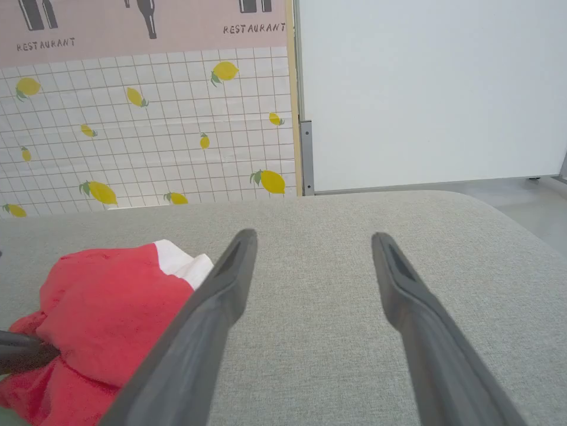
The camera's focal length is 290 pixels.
Relative to the camera, the lemon-print tiled wall at (133,148) sits at a depth of 98 cm.
The white wheeled panel at (445,88) lies at roughly 101 cm from the camera.
Between pixel (457,45) and the lemon-print tiled wall at (133,148), the distance is 114 cm.
From the lens, pixel (309,105) is about 104 cm away.
From the look of it, pixel (473,216) is 41 cm from the camera.
